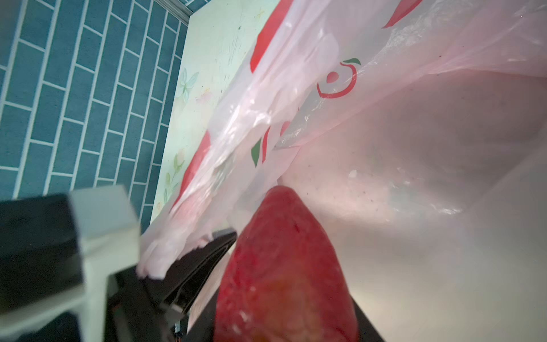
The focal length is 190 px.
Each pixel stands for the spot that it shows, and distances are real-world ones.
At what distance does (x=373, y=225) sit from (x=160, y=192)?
572 mm

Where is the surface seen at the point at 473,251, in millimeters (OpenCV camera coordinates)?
(173, 61, 170)

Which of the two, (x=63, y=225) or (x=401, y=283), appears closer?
(x=63, y=225)

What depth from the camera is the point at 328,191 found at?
10.08 inches

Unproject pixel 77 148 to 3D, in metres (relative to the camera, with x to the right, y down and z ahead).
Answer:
(-0.503, -0.071, 0.482)

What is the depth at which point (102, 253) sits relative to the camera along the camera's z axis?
0.281 ft

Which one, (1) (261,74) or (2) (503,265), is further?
(2) (503,265)

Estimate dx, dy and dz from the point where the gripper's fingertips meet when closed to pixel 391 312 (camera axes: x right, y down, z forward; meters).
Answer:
(0.118, 0.080, 0.105)

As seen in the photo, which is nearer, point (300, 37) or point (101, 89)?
point (300, 37)

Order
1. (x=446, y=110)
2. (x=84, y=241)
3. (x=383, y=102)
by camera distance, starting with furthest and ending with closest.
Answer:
(x=383, y=102) > (x=446, y=110) > (x=84, y=241)

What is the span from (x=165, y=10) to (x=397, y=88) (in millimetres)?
721

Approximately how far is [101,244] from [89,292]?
0.027 metres

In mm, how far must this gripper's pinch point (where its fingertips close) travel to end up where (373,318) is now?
179

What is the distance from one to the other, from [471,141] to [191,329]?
0.827ft

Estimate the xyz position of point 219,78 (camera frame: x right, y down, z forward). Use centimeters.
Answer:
(-13.8, -22.0, 45.5)

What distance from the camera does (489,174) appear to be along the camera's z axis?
0.170m

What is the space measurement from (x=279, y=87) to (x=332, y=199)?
197mm

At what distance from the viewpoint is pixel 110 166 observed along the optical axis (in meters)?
0.538

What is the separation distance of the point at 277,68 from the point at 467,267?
0.225m

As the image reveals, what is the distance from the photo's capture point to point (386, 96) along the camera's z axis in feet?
0.751

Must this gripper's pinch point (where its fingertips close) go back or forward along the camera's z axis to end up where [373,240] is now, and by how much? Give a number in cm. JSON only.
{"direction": "forward", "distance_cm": 12.3}

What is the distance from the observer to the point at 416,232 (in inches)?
7.69

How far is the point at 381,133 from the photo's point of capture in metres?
0.227

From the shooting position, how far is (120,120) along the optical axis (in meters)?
0.541

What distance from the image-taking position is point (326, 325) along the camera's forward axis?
0.059 metres

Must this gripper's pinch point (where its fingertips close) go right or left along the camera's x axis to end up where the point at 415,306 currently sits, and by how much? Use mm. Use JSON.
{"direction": "right", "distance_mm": 135}

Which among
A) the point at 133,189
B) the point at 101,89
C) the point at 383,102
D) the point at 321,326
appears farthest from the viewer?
the point at 133,189
